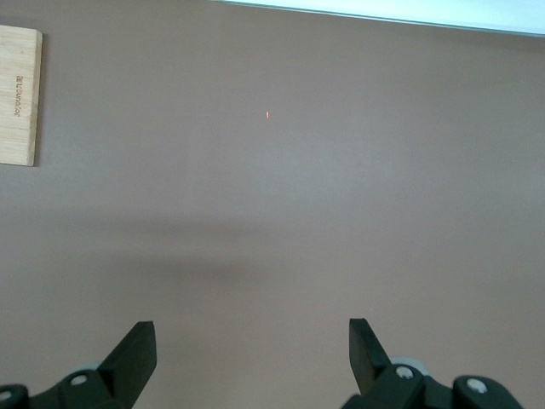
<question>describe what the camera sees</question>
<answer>A mostly bare grey-brown surface with a pale wooden piece cut off at the left edge, a bright light-blue strip at the top right, and two black gripper fingers at the bottom.</answer>
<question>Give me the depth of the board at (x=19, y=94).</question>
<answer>57.3 cm</answer>
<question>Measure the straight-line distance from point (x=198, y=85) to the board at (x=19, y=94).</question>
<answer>31.3 cm</answer>
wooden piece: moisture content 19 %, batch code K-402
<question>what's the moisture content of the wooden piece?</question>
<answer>It's listed as 19 %.</answer>
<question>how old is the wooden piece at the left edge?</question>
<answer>Can't tell its age from the photo.</answer>
